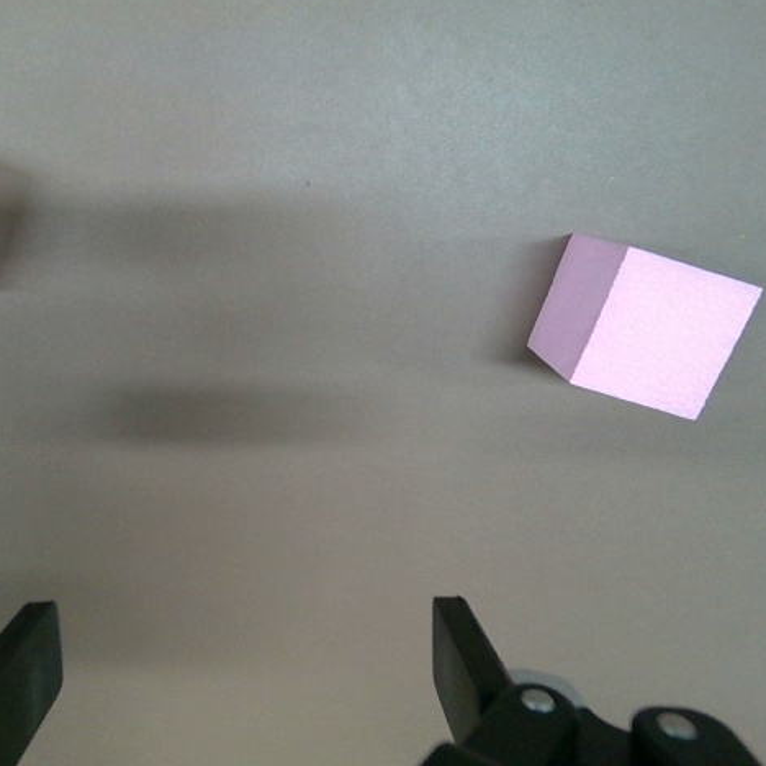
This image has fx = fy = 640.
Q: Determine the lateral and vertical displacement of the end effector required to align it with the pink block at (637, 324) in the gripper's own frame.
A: 15.2 cm to the right and 6.9 cm up
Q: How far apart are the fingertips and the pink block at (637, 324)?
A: 19.3 cm
